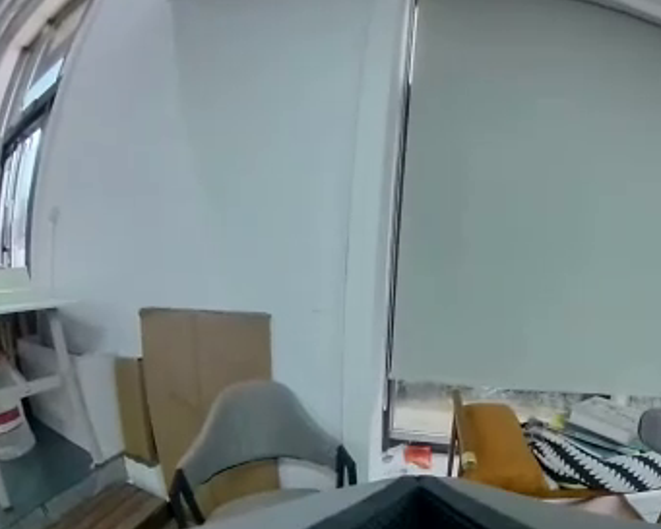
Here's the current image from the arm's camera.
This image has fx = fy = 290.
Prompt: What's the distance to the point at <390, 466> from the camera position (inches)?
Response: 37.4 inches.

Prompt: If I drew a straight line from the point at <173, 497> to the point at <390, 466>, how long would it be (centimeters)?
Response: 77.2 centimeters.

